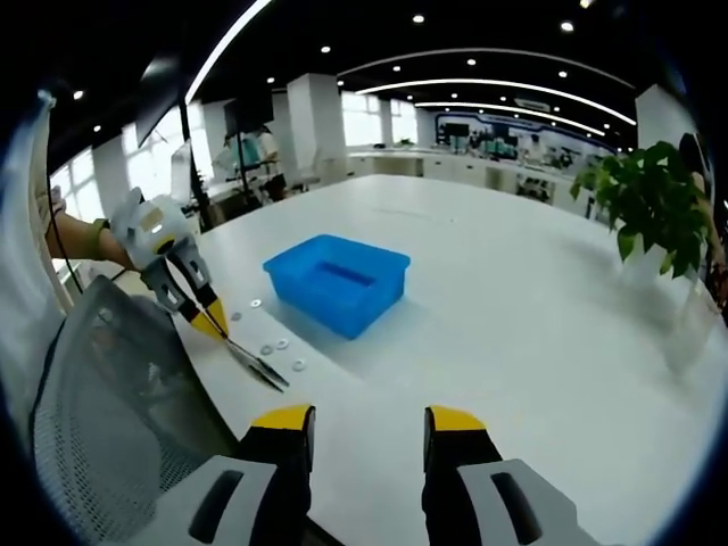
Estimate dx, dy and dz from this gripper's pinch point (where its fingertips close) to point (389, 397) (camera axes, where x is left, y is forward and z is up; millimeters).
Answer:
(-16, 74, -32)

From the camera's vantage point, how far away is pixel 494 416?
16.8cm

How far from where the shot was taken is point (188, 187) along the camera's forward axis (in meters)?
0.607

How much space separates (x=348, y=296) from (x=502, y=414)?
233 mm

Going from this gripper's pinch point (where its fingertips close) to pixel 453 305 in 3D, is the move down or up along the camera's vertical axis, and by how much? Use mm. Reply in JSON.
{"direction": "up", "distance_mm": 44}

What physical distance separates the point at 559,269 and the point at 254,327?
526 millimetres

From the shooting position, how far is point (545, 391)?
175 mm

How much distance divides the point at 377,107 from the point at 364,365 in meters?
6.494

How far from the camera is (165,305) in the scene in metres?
0.199

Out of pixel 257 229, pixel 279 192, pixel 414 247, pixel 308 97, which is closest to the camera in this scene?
pixel 414 247

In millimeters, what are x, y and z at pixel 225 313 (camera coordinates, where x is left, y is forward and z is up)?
(208, 311, -32)

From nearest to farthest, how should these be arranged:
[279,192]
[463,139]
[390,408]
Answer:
1. [390,408]
2. [279,192]
3. [463,139]

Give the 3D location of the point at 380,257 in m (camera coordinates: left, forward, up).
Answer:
(-0.018, 0.316, 0.045)

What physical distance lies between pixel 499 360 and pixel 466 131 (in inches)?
230.67

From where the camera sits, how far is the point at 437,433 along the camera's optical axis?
0.244 ft

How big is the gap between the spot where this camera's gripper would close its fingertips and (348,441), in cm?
7.4

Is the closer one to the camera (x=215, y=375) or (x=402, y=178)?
(x=215, y=375)

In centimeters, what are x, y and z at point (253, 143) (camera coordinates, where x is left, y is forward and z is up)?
(91.4, 150.5, 119.0)

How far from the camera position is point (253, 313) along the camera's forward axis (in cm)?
30.8

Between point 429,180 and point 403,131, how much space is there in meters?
5.931

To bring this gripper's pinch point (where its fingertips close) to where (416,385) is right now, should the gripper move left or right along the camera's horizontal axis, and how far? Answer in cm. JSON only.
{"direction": "right", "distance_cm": 4.2}

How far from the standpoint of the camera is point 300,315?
299 millimetres

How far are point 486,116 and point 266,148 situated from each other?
535.0 cm

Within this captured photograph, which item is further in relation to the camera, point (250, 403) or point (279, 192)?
point (279, 192)

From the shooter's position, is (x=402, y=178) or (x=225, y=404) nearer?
(x=225, y=404)

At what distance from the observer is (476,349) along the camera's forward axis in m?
0.233

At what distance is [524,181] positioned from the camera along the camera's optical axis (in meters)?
3.350
